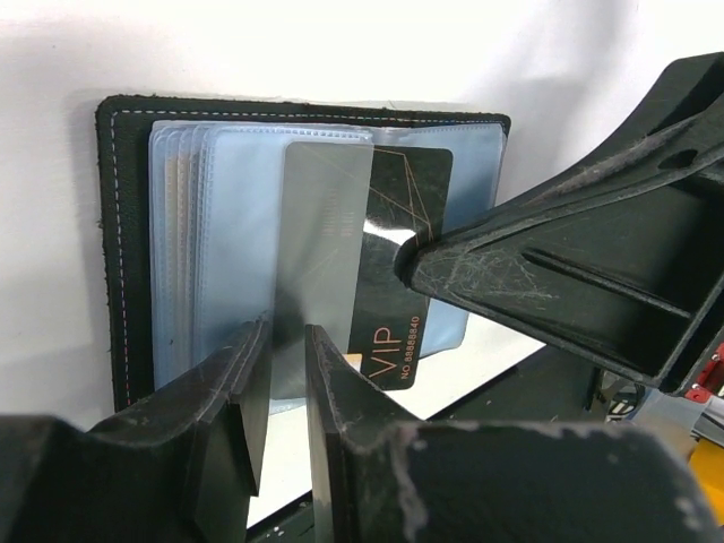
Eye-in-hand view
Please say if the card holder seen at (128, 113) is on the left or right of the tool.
Left for the card holder seen at (128, 113).
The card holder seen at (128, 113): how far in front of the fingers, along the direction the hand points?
2.1cm more.
